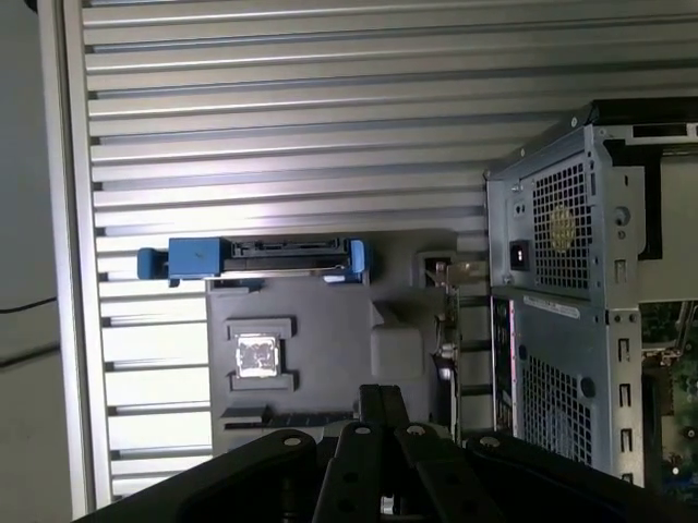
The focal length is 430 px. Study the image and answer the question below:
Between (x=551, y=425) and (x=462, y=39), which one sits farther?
(x=462, y=39)

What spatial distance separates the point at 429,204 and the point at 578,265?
0.485ft

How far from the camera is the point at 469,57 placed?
374 millimetres

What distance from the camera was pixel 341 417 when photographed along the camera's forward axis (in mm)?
366

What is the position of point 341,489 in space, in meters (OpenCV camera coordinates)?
(-0.001, 0.043, 0.083)

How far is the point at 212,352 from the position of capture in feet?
1.21

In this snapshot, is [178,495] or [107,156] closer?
[178,495]

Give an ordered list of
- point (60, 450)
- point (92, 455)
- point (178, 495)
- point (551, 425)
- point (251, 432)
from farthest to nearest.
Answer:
point (60, 450) → point (92, 455) → point (251, 432) → point (551, 425) → point (178, 495)

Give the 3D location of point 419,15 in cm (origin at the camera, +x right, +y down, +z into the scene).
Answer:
(6.1, -21.9, 37.3)

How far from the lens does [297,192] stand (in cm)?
37.5

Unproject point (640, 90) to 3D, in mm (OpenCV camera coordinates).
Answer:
(255, -154, 373)

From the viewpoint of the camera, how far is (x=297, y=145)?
375mm

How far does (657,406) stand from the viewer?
223mm

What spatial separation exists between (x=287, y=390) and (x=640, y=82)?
0.41 m

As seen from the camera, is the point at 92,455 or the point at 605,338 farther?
the point at 92,455

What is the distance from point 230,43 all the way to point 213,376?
0.29 m

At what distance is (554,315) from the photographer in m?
0.26

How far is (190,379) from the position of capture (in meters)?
0.38

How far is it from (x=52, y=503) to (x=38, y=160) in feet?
3.14

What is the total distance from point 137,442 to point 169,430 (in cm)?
3.1

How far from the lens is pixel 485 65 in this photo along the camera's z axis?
0.37 metres

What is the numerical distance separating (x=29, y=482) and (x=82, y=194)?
48.91 inches

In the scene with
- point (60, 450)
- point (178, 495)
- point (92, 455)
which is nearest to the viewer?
point (178, 495)
